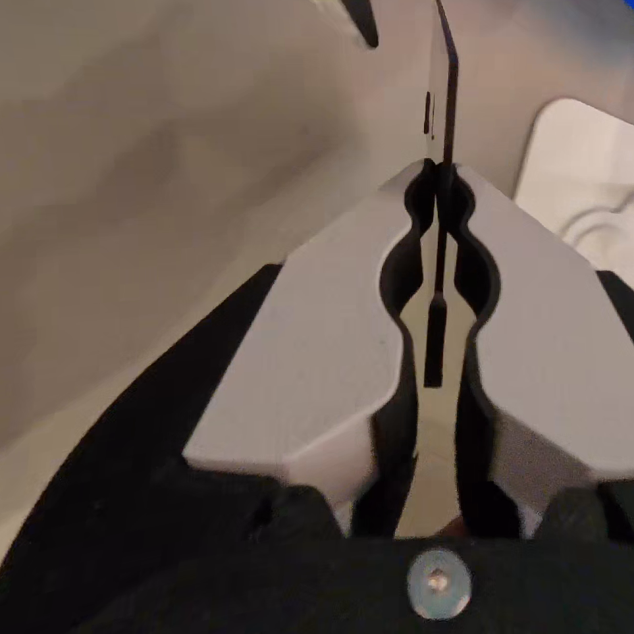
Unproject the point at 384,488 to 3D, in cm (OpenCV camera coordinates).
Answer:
(5.3, 11.2, 38.7)

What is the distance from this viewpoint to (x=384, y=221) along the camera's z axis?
104 millimetres

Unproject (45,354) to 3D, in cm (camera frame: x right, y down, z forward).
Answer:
(-13.7, 1.3, 33.5)

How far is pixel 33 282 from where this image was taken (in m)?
0.32

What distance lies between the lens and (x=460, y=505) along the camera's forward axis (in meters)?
0.40

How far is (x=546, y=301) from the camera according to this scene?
3.24 inches

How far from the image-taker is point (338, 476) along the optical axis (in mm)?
74

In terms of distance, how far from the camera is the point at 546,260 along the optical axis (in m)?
0.09

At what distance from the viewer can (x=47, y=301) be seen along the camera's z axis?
32.8 cm

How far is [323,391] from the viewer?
0.08 meters

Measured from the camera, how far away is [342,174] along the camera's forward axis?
13.04 inches
